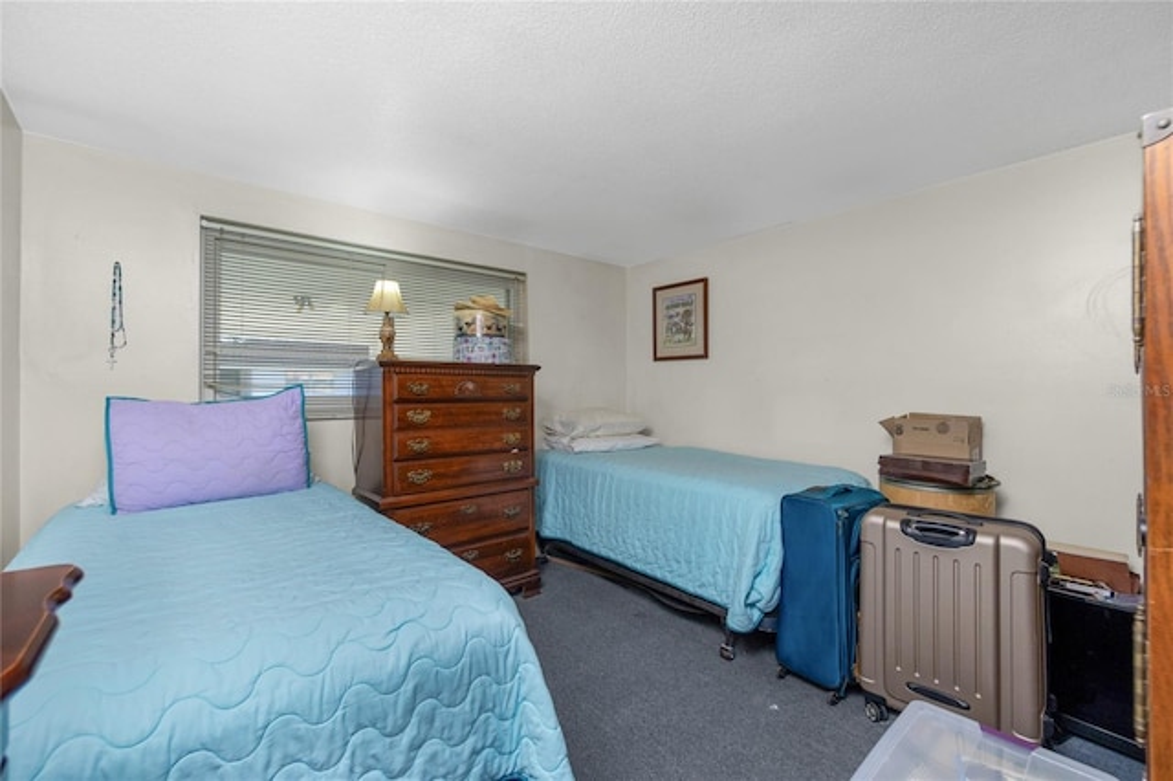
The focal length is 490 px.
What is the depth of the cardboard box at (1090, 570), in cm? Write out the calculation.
Edge pixels: (1056, 560), (1140, 577)
True size ≈ 32.6 cm
Apparent size = √((1140 - 1056)² + (577 - 560)²) = 86 px
Depth = focal length × true size / apparent size = 490 × 32.6 / 86 = 185.7 cm
